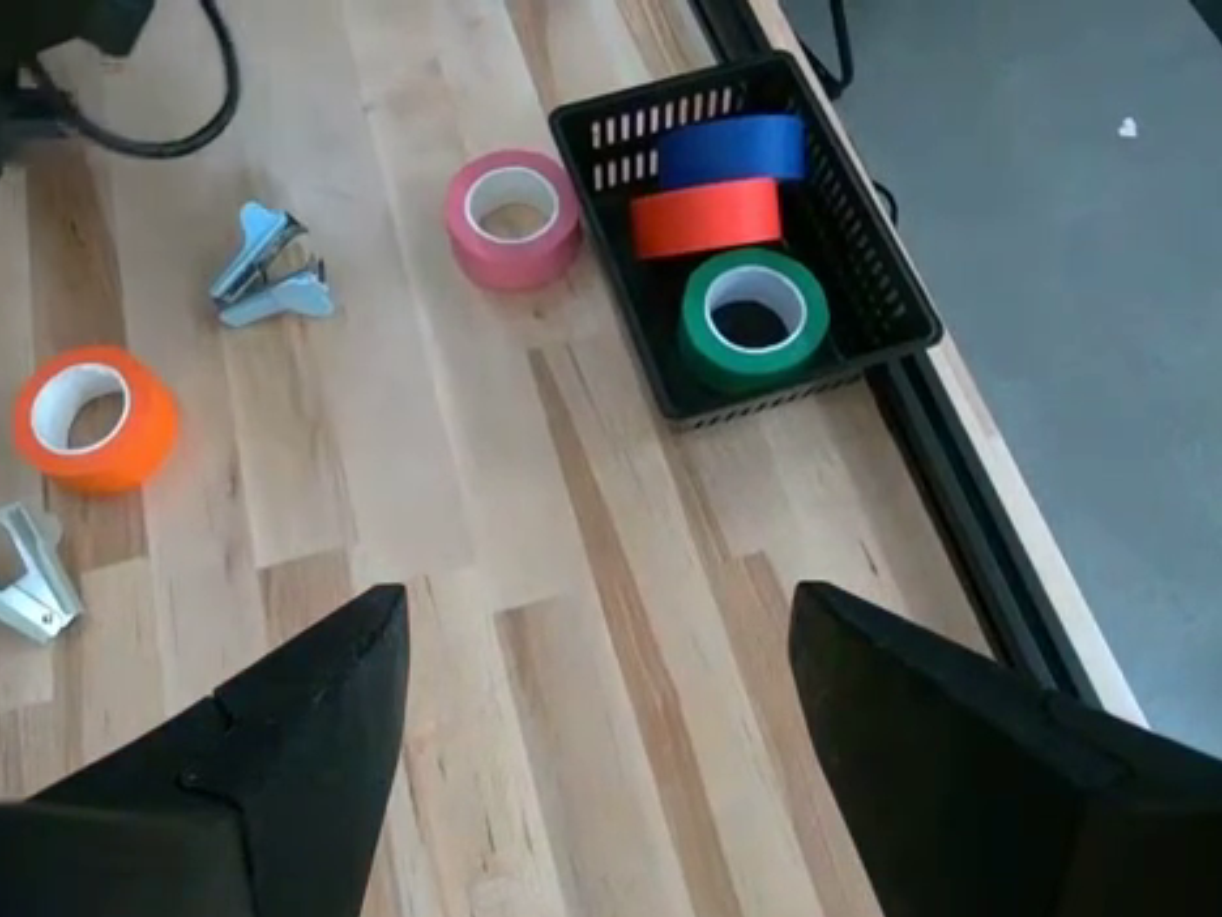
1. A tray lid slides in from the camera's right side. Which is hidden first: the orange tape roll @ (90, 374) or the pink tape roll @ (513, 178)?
The pink tape roll.
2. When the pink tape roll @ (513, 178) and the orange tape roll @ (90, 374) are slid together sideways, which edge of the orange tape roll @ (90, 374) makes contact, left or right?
Right.
